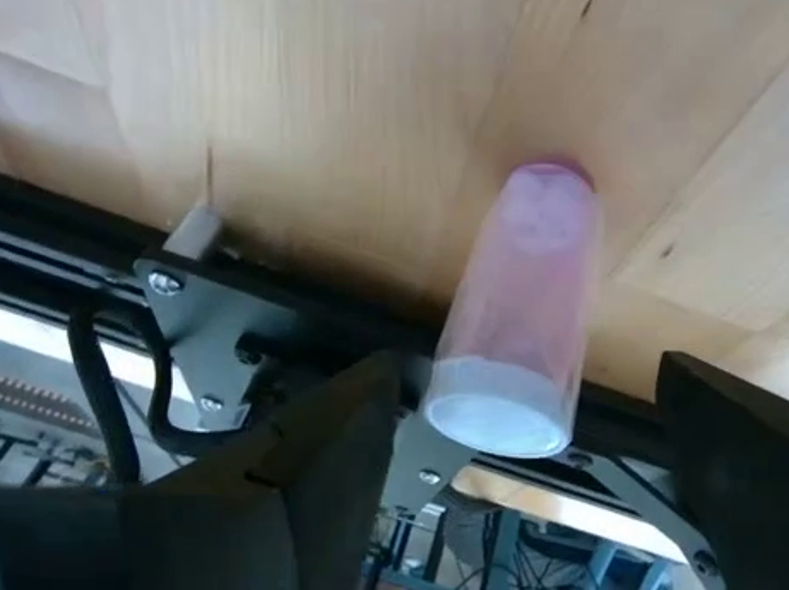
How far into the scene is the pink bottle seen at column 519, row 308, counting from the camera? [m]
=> Close to 0.101 metres.
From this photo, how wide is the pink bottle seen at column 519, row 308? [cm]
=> About 2.5 centimetres across.
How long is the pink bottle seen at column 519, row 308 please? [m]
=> 0.064 metres end to end.
